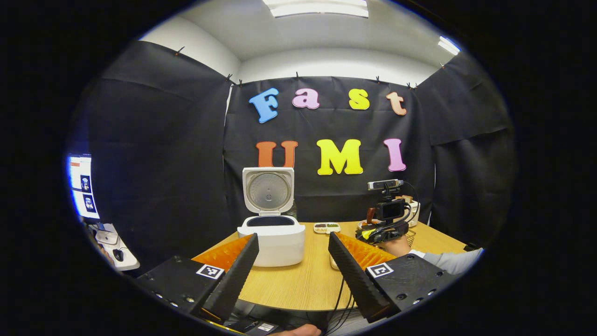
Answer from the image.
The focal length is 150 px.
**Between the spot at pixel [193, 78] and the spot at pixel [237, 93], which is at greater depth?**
spot at pixel [237, 93]

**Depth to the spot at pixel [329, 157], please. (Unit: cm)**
103.5

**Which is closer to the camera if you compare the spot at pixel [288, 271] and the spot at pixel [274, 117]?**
spot at pixel [288, 271]

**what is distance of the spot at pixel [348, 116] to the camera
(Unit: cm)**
102.3

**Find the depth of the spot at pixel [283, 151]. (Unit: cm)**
106.8

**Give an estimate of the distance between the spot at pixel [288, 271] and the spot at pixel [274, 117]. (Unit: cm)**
111.2

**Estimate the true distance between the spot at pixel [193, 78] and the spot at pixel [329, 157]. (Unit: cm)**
125.3

